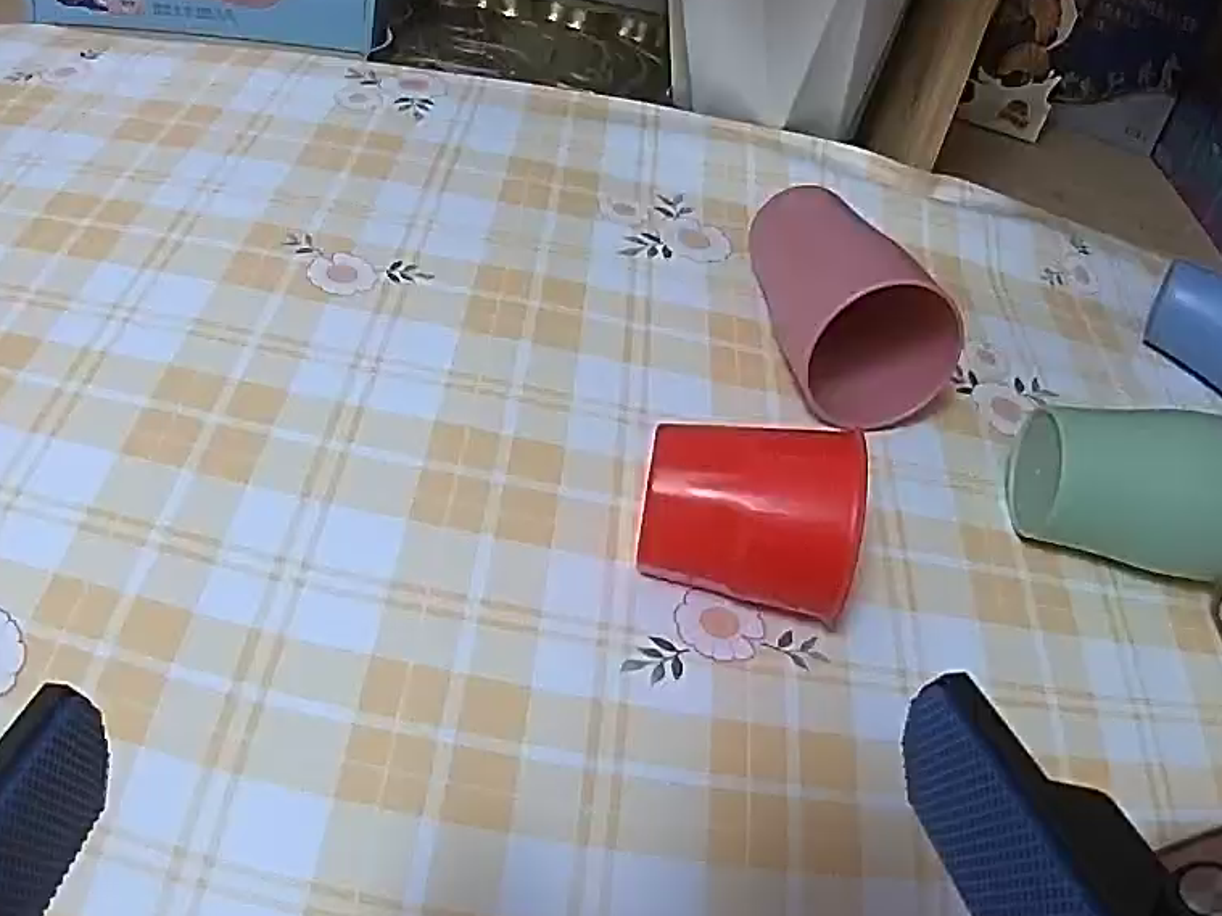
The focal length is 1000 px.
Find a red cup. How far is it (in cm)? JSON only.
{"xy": [743, 512], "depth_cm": 29.3}
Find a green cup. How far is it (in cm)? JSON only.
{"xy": [1171, 490], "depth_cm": 32.3}
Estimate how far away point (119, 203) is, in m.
0.445
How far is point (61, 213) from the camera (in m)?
0.435
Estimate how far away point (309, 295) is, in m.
0.414
